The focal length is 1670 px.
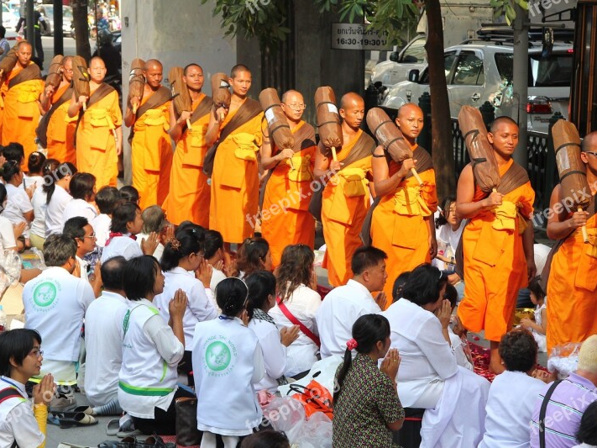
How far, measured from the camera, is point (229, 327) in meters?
9.17

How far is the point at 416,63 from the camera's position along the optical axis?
3183 centimetres

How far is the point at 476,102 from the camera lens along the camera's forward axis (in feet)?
78.1

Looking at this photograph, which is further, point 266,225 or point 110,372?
point 266,225

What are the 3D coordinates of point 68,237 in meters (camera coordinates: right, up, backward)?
(-1.56, -0.09, -11.28)

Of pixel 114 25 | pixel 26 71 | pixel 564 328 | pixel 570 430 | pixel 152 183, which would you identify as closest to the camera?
pixel 570 430

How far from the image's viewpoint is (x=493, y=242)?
11697mm

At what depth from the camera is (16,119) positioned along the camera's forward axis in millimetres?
23768

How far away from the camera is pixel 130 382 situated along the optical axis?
1007 cm

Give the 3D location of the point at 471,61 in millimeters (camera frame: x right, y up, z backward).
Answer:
(2537, 2377, -24422)

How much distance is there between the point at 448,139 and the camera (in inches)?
748

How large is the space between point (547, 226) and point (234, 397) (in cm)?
298

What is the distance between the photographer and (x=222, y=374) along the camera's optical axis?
9121 mm

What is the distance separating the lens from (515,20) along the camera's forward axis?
1831 cm

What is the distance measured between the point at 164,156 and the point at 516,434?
35.0 ft

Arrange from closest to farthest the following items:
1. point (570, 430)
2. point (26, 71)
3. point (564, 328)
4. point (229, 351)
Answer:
point (570, 430) < point (229, 351) < point (564, 328) < point (26, 71)

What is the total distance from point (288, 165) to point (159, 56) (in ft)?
22.2

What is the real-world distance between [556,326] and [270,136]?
4.16 metres

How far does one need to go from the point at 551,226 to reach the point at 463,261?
53.0 inches

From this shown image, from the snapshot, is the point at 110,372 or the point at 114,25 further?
the point at 114,25

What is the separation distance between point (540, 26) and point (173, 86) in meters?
6.91

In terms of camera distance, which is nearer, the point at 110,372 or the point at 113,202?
the point at 110,372

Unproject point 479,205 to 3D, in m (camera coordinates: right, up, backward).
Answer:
(1.26, 0.13, -11.59)
